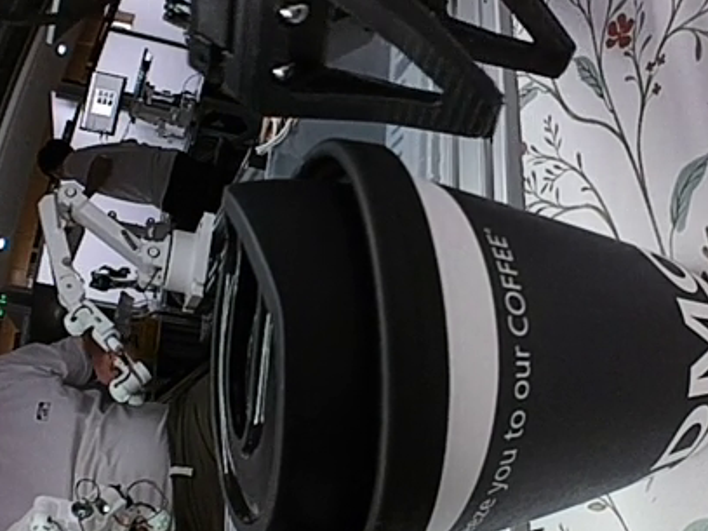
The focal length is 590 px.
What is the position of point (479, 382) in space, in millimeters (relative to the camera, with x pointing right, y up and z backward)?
(19, -18, -87)

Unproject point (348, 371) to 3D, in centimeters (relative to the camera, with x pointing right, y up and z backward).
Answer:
(-0.1, -1.5, -8.4)

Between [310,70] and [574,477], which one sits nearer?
[574,477]

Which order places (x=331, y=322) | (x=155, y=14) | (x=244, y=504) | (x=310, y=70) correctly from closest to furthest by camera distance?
(x=331, y=322) < (x=244, y=504) < (x=310, y=70) < (x=155, y=14)

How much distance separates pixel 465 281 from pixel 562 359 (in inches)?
0.94

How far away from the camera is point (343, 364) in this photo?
0.08 meters

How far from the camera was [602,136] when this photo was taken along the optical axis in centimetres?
20.2

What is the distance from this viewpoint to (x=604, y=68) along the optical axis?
0.673 feet

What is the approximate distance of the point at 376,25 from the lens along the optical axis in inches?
5.73

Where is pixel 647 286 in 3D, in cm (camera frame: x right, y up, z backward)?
(6.4, -0.5, -11.8)

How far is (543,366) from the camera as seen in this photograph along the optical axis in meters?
0.09

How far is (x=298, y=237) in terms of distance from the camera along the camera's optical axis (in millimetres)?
90

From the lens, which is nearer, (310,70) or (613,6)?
(310,70)

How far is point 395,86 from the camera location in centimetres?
16.8

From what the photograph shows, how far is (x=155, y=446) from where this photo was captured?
1.01 meters

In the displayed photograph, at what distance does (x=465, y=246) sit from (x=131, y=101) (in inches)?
138.72

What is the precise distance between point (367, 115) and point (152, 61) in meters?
3.60

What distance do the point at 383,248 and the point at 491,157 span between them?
0.20 m

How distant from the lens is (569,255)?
0.359 ft

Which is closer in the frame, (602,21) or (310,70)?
(310,70)

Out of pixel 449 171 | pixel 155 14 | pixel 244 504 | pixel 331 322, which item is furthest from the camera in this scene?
pixel 155 14

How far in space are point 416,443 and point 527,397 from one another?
0.072 ft

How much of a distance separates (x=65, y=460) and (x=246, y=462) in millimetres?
1024
